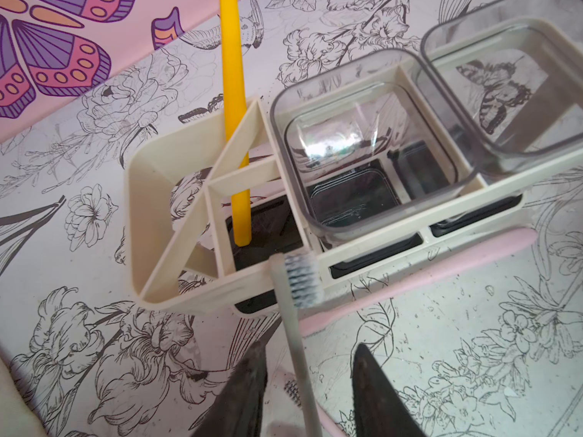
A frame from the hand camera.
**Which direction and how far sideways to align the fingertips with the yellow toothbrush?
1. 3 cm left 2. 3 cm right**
1.

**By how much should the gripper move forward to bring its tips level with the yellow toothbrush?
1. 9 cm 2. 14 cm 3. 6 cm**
3.

